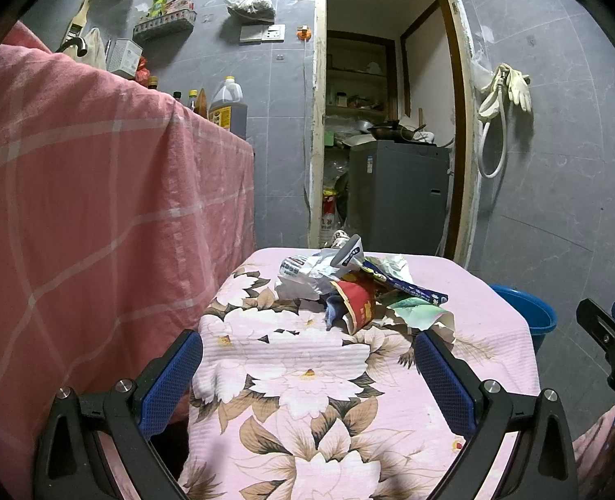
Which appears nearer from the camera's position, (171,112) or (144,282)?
(171,112)

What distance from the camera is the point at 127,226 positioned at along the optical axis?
0.655 ft

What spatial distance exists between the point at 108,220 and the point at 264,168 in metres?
0.751

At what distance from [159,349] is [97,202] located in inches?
7.73

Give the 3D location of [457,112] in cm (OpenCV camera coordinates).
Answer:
(73.2, -68.0, 92.5)

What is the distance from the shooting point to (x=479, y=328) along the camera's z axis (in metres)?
0.243

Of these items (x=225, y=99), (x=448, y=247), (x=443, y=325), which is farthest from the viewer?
(x=448, y=247)

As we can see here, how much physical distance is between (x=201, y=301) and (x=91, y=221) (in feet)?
0.575

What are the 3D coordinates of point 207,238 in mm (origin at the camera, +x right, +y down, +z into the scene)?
(-156, -19, 371)

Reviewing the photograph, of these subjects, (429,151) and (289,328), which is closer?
(289,328)

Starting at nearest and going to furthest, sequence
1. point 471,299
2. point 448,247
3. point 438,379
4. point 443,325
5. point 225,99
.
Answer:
point 438,379, point 443,325, point 471,299, point 225,99, point 448,247

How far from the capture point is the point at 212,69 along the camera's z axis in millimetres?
728

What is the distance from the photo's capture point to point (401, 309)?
0.242 metres

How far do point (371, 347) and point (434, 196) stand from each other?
1.364m

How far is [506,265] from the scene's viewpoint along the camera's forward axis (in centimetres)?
84.6

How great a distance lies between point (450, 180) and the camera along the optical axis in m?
1.301

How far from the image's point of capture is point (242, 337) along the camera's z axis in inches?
9.25

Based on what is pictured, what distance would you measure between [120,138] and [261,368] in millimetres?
244

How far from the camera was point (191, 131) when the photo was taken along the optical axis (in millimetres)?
271

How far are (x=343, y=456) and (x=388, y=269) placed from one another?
23.4 cm

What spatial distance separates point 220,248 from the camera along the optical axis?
1.422 feet

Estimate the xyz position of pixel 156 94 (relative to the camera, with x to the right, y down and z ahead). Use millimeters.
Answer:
(-152, -160, 184)
